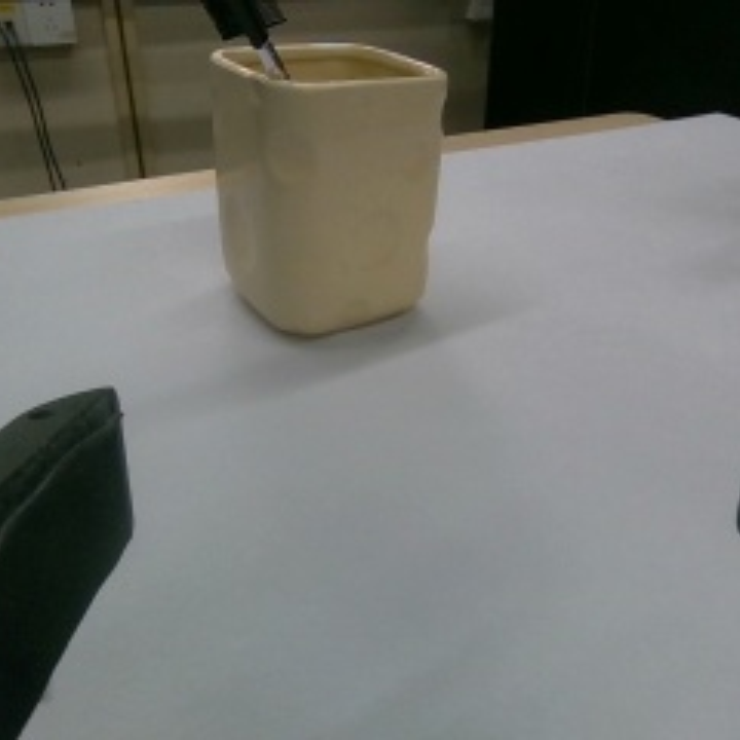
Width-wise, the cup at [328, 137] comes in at 9.6 centimeters.
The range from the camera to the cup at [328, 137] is 24.7 centimeters.
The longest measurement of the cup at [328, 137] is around 13.5 centimeters.
